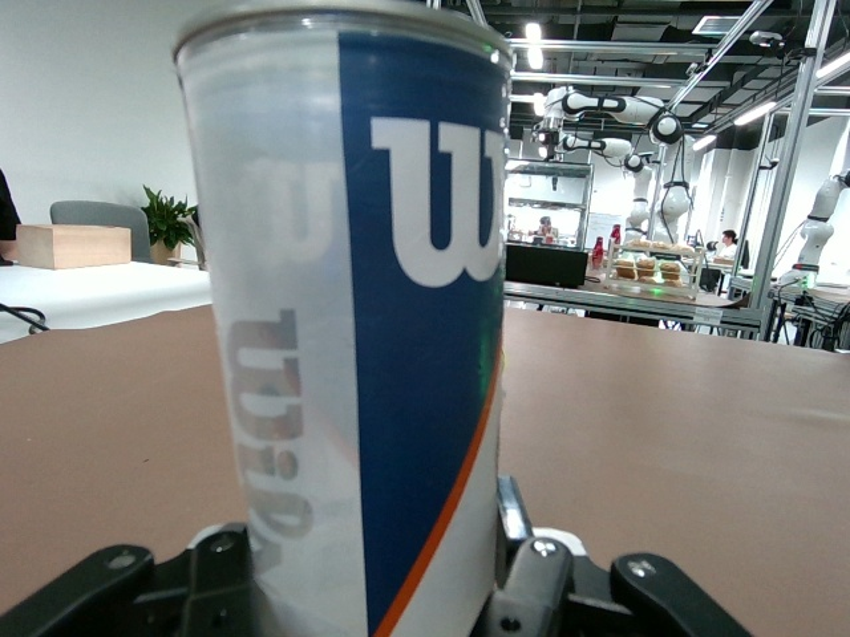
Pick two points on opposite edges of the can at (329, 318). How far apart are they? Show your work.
Real span ≈ 5.2 cm
Edges: (217, 318), (501, 318)
Apparent span = 501 - 217 = 284 px
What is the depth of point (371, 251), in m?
0.081
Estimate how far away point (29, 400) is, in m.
0.425
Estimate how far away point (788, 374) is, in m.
0.777
